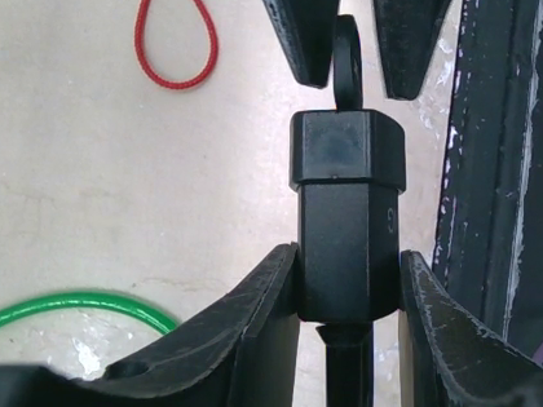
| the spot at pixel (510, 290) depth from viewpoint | 408 mm. |
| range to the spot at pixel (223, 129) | 443 mm. |
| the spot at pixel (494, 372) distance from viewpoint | 68 mm. |
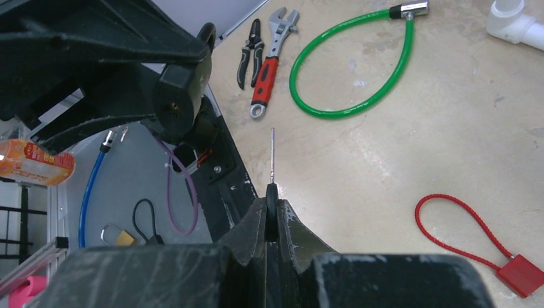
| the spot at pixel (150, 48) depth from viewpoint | 172 mm. |
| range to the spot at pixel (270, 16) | 592 mm. |
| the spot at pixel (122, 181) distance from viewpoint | 653 mm. |
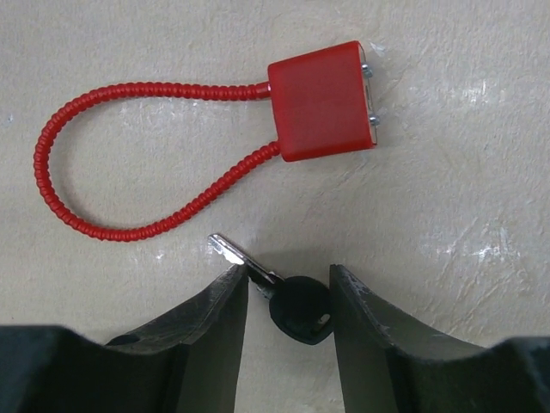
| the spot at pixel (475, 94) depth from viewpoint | 125 mm. |
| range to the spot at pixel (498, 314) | 141 mm. |
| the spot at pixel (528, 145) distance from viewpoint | 125 mm. |
